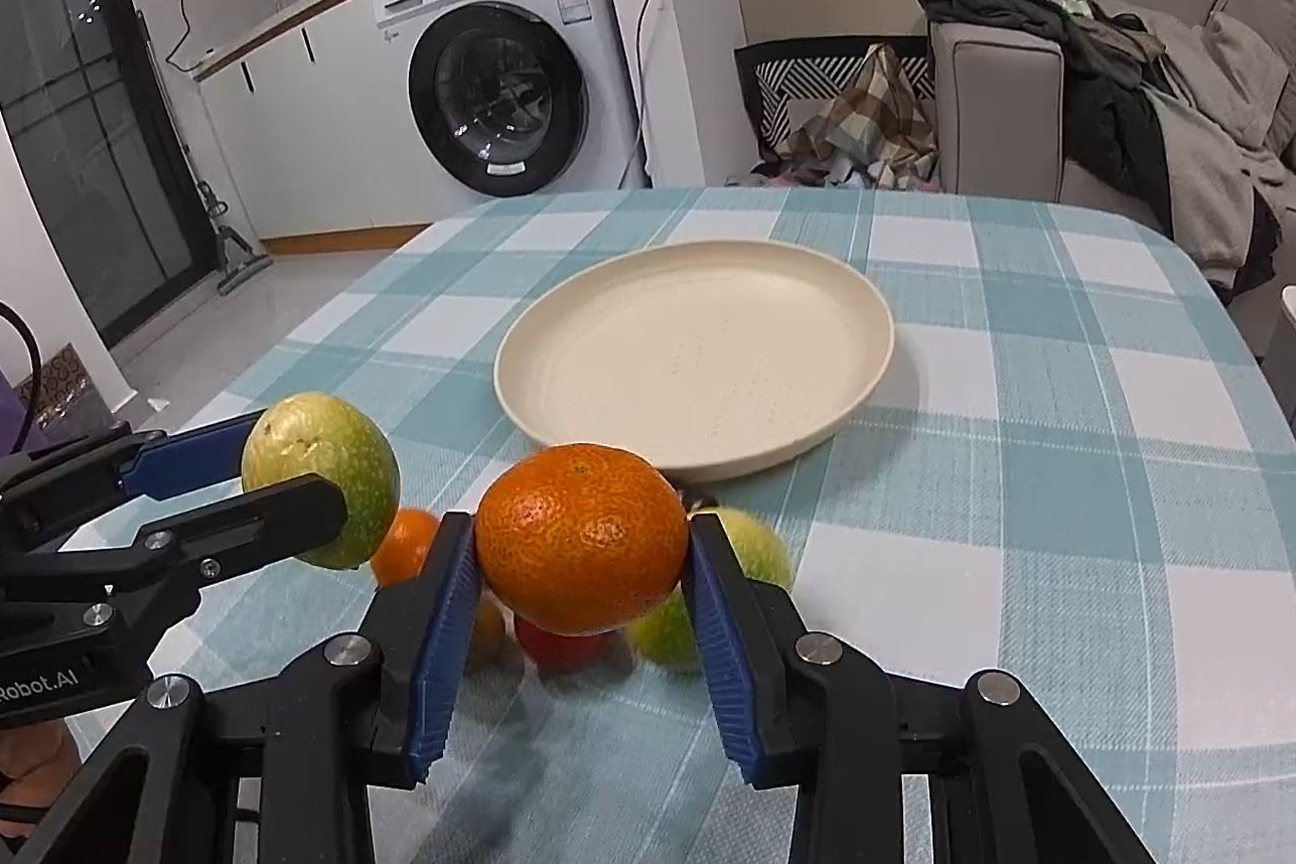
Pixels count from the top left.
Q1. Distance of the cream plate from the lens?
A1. About 30.1 cm from the camera.

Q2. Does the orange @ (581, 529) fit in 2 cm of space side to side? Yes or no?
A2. No

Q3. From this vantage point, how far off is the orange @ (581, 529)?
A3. About 10.4 cm from the camera.

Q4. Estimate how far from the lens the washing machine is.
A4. The washing machine sits about 131.4 cm away.

